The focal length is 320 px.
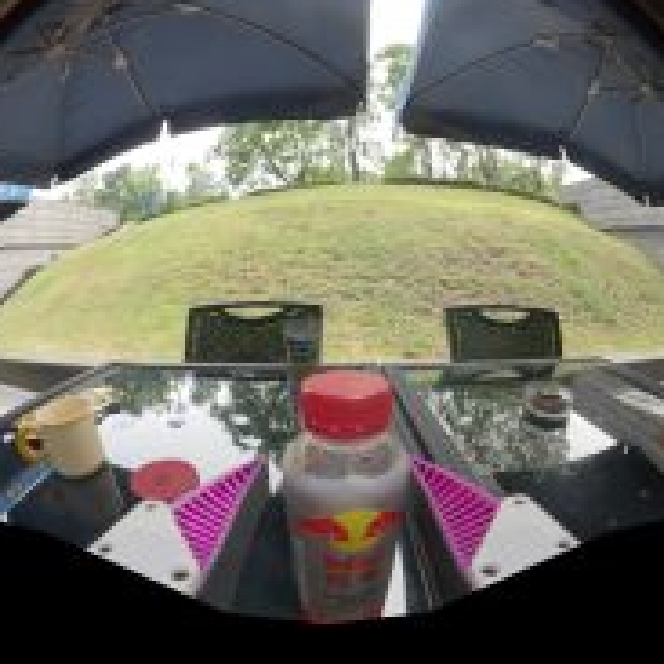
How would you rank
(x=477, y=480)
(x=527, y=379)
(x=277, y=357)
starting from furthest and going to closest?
(x=277, y=357), (x=527, y=379), (x=477, y=480)

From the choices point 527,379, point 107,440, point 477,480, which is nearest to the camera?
point 477,480

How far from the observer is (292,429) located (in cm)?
46.3

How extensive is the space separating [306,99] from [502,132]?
4.094 feet

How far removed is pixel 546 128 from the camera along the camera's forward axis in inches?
55.42

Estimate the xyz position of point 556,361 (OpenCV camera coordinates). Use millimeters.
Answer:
(686, 85, 785)

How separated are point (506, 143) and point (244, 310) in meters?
1.879

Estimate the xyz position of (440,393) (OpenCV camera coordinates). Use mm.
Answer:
(215, 121, 593)

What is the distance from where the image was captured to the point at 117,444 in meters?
0.368

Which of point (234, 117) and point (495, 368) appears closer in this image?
point (495, 368)

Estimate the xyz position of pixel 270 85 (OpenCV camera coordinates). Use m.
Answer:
(-0.344, -1.411, 1.369)

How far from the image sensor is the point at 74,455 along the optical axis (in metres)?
0.265

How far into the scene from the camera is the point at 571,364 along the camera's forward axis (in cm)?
74.0

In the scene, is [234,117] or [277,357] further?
[234,117]

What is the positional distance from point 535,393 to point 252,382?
59.1 centimetres

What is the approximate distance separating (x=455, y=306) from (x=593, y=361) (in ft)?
1.731

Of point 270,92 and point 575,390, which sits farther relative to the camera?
point 270,92

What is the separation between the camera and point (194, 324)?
1048 millimetres

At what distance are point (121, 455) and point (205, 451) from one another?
0.414ft

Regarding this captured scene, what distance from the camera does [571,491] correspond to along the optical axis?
0.243 m

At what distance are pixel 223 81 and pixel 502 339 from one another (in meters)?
1.892

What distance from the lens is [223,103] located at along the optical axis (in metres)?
1.453

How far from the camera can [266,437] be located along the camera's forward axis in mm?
441
